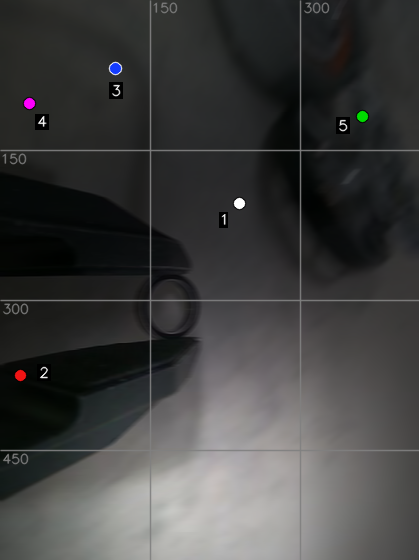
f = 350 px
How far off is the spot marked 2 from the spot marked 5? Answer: 7.4 inches
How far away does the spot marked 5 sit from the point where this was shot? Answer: 6.9 inches
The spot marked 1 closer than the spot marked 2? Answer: no
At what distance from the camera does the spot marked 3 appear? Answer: 4.7 inches
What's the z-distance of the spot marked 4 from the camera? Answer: 4.0 inches
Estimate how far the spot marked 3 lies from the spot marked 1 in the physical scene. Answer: 2.7 inches
